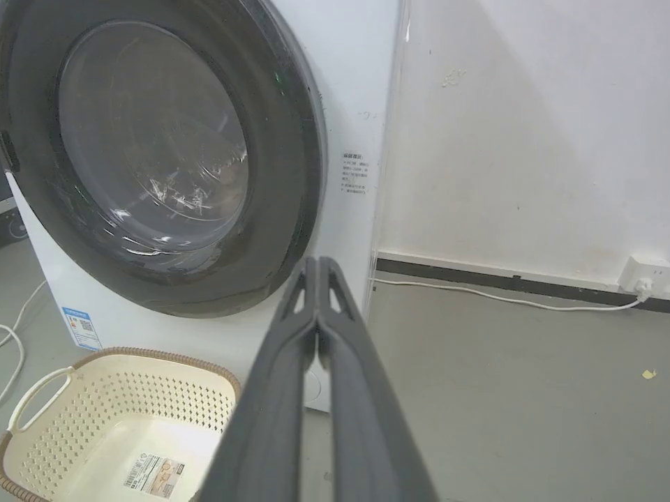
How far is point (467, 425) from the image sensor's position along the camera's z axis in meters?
0.655

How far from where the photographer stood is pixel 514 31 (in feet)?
2.457

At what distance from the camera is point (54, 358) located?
706 mm

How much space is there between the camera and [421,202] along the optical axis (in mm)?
966

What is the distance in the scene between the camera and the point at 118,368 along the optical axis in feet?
1.843

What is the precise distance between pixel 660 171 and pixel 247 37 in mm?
988

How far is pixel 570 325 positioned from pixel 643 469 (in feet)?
1.232

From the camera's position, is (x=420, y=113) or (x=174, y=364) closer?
(x=174, y=364)

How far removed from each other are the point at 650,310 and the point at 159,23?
4.283 ft

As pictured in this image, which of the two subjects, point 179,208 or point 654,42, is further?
point 654,42

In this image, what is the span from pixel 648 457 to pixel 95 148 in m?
1.068

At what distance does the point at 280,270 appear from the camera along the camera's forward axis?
0.420m

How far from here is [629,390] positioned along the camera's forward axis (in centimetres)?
74.0

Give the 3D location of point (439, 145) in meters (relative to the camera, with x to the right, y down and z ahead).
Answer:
(0.264, -0.269, 0.888)

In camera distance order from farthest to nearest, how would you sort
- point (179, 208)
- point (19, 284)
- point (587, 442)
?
point (19, 284)
point (587, 442)
point (179, 208)

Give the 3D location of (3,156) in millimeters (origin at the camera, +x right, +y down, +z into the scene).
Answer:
(-486, -139, 449)

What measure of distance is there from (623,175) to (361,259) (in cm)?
78.9

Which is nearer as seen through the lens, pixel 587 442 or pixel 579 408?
pixel 587 442

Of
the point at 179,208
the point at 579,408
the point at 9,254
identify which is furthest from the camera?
the point at 9,254

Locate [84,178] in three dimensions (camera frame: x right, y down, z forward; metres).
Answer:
(-0.387, -0.113, 0.493)

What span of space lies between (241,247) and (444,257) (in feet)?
2.446

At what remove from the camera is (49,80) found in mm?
418

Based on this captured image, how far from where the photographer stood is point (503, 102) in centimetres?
81.7
